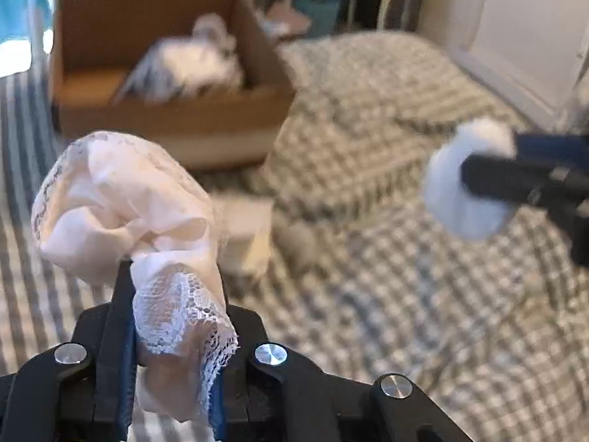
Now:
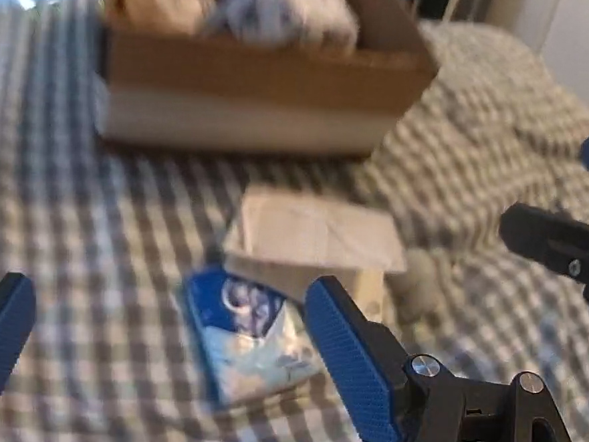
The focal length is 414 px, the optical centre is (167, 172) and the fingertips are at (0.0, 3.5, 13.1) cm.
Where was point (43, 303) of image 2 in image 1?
[37, 289]
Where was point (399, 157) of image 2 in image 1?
[288, 158]
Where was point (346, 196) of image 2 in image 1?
[243, 193]
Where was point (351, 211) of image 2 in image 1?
[241, 205]
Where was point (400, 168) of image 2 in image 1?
[288, 166]
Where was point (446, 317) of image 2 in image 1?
[332, 270]
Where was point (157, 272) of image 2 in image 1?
[112, 256]
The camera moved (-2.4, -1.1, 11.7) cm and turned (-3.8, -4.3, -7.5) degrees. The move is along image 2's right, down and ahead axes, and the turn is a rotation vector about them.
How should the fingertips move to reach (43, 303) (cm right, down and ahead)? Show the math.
In image 1: (37, 289)
Lens distortion: large, but it mostly cancels out here
With the camera's turn undone = (37, 289) rotated by (3.8, 4.3, 7.5) degrees = (60, 243)
Shift in y = 243 - 303 = -60 px
Pixels from centre = 243 - 172 = 71 px
Depth = (focal length * move down - pixels from centre * move ahead) / shift = (414 * (-1.1) - 71 * 11.7) / (-60) = (-455.4 - 830.7) / (-60) = -1286.1 / (-60) = 21.4 cm
Right of the camera: about -6.9 cm
Down from the camera: about 7.3 cm
Offset = (right, down, depth) - fingertips = (-6.9, 7.3, 21.4) - (0.0, 3.5, 13.1) = (-6.9, 3.8, 8.3) cm
If I closed now, would that point be between the fingertips? no
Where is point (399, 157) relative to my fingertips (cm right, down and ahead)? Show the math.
In image 1: (288, 158)
Lens distortion: too large to triangulate
Depth: about 29.0 cm
Right of the camera: about 18.3 cm
Down from the camera: about -1.2 cm
Offset = (right, down, depth) - fingertips = (18.3, -1.2, 29.0) - (0.0, 3.5, 13.1) = (18.3, -4.7, 15.9) cm
If I closed now, would that point be between the fingertips? no
